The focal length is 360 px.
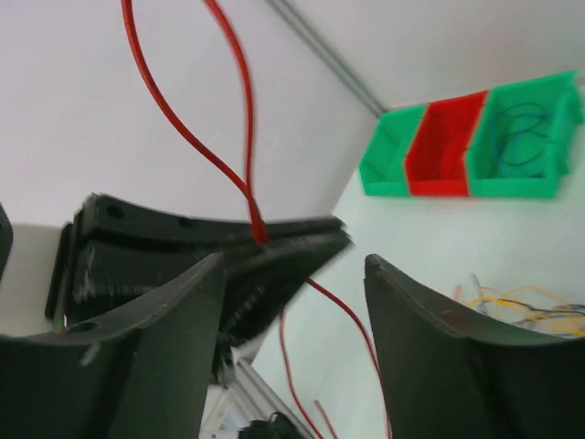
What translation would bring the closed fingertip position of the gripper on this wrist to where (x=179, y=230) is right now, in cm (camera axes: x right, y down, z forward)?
(-5.4, -1.3, 2.0)

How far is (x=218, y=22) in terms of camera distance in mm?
708

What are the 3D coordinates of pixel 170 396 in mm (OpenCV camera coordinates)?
(-31, 43, 88)

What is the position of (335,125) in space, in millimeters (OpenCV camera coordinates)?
(99, -243, 905)

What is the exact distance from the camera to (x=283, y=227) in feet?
0.591

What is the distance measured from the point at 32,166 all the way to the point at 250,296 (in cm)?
59.0

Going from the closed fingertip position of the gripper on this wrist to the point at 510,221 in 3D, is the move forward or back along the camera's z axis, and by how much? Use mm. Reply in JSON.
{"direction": "forward", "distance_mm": 387}

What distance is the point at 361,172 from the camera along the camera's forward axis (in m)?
0.758

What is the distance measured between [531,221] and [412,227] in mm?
200

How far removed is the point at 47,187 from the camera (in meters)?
0.598

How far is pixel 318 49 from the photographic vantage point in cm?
82.9

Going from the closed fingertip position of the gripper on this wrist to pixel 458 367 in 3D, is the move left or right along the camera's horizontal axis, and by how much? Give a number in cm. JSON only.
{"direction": "right", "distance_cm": 3.0}

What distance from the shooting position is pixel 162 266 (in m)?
0.154

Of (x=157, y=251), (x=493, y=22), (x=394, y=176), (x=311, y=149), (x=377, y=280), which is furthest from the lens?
(x=311, y=149)

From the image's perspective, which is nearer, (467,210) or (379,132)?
(467,210)

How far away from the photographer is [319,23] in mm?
784

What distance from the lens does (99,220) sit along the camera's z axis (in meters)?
0.151

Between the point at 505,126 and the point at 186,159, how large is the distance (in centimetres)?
59.1

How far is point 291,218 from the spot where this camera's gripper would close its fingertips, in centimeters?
72.3

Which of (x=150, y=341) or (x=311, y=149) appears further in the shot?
(x=311, y=149)

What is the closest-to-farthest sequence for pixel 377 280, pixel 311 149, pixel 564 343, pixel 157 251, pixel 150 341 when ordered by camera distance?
pixel 564 343 → pixel 150 341 → pixel 377 280 → pixel 157 251 → pixel 311 149

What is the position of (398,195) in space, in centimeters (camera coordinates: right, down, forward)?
(20.2, -5.3, 71.2)

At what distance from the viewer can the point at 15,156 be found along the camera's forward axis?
568mm

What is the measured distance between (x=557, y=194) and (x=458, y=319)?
546mm

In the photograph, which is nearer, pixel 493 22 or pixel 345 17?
pixel 493 22

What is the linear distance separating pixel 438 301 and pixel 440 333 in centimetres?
2.3

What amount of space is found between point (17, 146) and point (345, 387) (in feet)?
2.190
